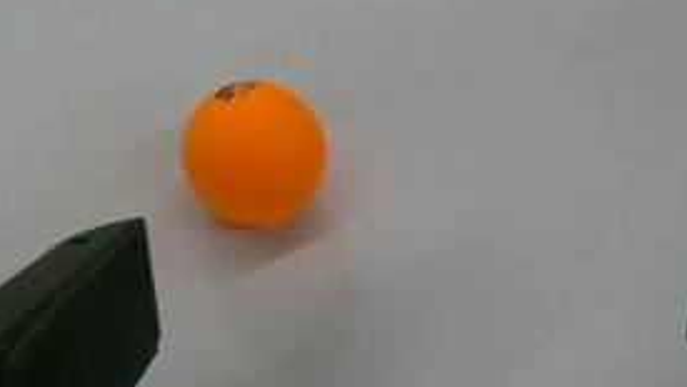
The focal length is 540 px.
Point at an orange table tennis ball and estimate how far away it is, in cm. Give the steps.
Position in the image: (253, 146)
Endpoints: (183, 153), (326, 153)
Size in the image = 326 − 183 = 143 px
Physical size ≈ 3.8 cm
Distance from the camera = focal length × physical size / size in the image = 540 × 3.8 / 143 = 14.3 cm
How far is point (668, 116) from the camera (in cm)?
21.5
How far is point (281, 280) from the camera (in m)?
0.159
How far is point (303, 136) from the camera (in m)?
0.144
